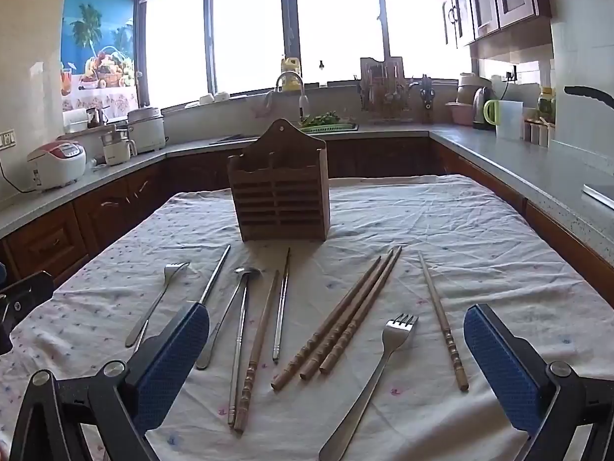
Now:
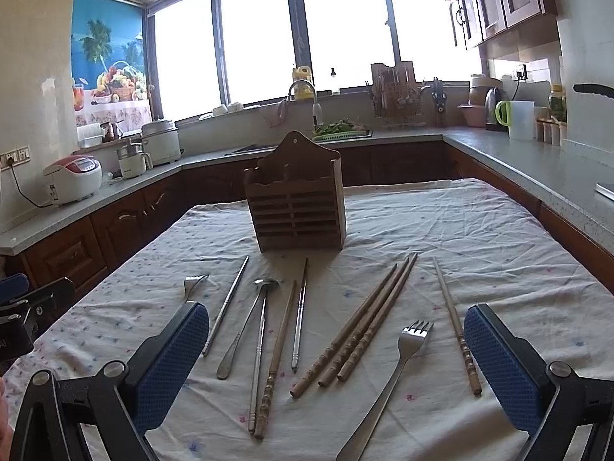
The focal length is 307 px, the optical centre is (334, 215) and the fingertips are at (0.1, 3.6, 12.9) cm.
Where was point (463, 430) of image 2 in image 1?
[450, 426]
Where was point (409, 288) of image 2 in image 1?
[393, 280]
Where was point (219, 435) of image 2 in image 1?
[198, 428]
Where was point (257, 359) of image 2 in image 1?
[237, 349]
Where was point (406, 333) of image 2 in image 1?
[391, 325]
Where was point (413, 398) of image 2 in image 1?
[398, 392]
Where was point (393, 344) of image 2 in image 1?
[378, 336]
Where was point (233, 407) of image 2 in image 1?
[213, 398]
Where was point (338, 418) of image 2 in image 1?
[321, 411]
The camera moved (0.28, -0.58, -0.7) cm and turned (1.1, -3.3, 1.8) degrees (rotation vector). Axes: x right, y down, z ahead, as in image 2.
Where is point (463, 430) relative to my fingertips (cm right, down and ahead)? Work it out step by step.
Match in image 1: (450, 426)
Lens distortion: too large to triangulate
Estimated depth: about 16.3 cm
Right of the camera: about 9.1 cm
Down from the camera: about 15.2 cm
Offset = (right, down, depth) - fingertips = (9.1, 15.2, 16.3) - (0.1, 3.6, 12.9) = (9.0, 11.6, 3.4) cm
Between the fingers? no
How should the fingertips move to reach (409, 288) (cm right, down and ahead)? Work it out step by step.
Match in image 1: (393, 280)
Lens distortion: small
With the camera's turn undone = (393, 280) rotated by (-1.1, 3.3, -1.8) degrees = (414, 285)
Parallax in x = 414 - 409 = 5 px, too small to triangulate
Estimated depth: about 35.3 cm
Right of the camera: about 9.0 cm
Down from the camera: about 8.7 cm
Offset = (right, down, depth) - fingertips = (9.0, 8.7, 35.3) - (0.1, 3.6, 12.9) = (8.9, 5.1, 22.4) cm
Between the fingers? no
